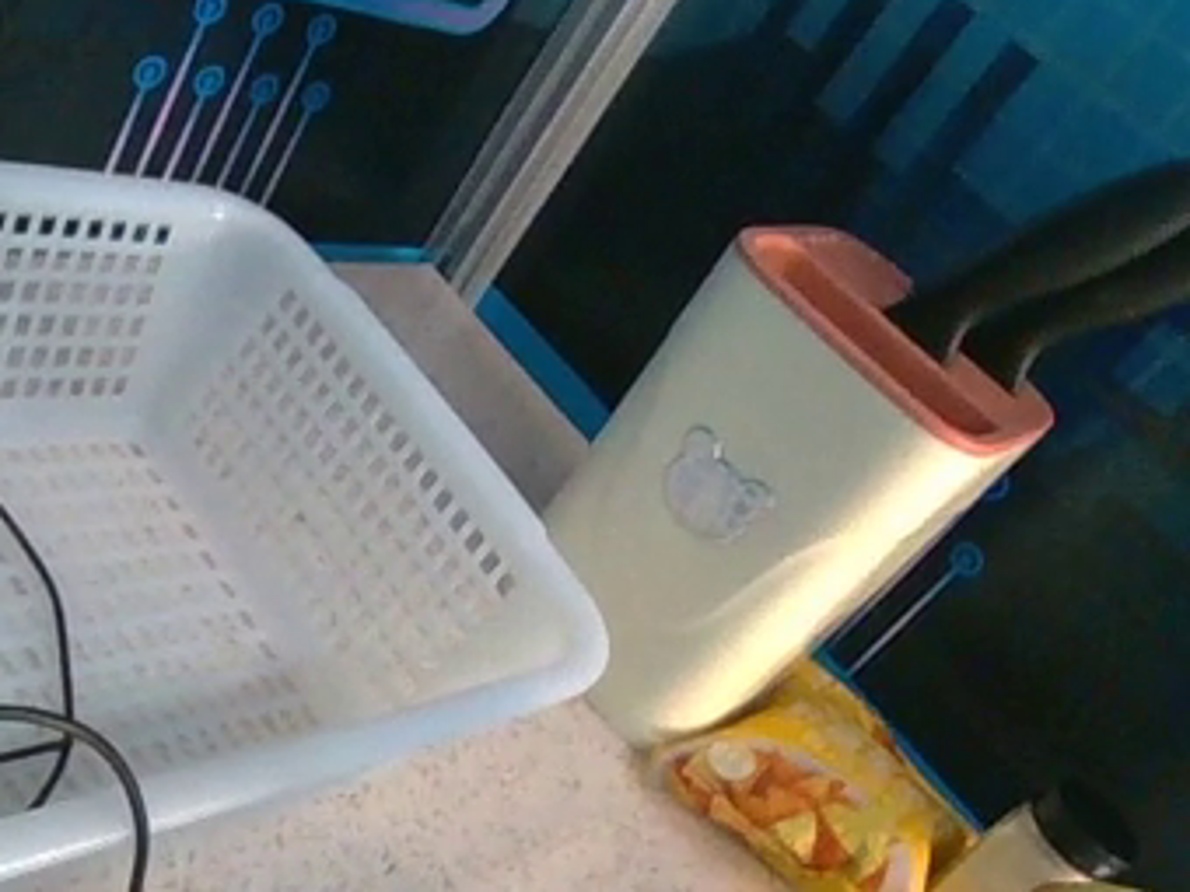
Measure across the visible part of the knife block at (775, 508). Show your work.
Real size ≈ 13.1 cm
Edges: (641, 374), (866, 599)
Size in the image = √((866 - 641)² + (599 - 374)²) = 318 px
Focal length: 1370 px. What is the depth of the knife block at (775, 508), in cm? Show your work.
Distance = focal length × real size / size in the image = 1370 × 13.1 / 318 = 56.4 cm
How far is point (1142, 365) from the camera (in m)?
0.646
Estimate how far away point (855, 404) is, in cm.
50.8
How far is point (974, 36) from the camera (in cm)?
68.6
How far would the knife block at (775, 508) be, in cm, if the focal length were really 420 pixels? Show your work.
Distance = focal length × real size / size in the image = 420 × 13.1 / 318 = 17.3 cm
